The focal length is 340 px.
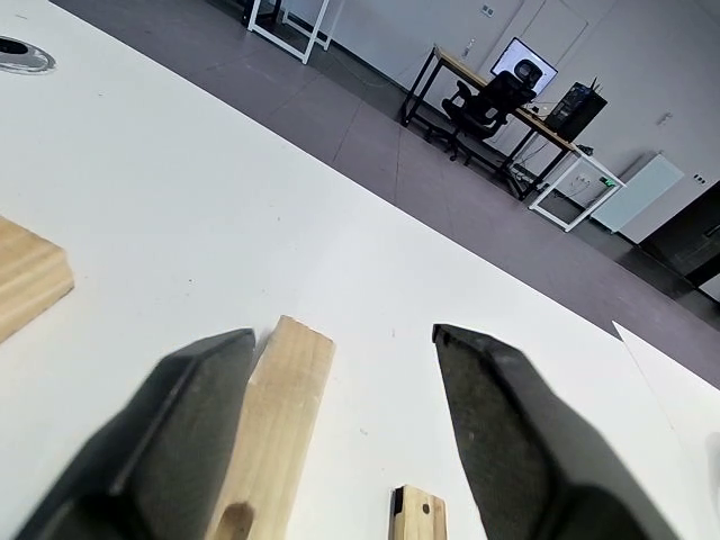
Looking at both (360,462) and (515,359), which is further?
(360,462)

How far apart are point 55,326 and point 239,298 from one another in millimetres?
84

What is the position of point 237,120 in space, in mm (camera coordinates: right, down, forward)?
(-115, -171, 333)

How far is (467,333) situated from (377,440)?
0.385ft

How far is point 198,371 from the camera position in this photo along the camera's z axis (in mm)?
68

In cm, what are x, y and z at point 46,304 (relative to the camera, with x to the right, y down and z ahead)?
(-13.5, 0.3, 14.8)

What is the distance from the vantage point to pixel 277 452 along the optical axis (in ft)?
0.444

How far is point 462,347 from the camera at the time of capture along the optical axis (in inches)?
3.21

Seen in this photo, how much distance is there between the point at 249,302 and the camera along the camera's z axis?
20.6 cm

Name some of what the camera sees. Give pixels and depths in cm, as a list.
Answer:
- thinner bar (417, 513): 15.2 cm

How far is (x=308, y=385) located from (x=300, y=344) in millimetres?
23

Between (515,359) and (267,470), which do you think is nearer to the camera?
(515,359)

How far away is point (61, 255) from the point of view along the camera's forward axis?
0.150 meters

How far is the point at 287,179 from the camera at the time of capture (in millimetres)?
306

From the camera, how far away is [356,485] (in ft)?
0.533

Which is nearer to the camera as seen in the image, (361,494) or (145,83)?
(361,494)

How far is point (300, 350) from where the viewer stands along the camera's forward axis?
0.172m
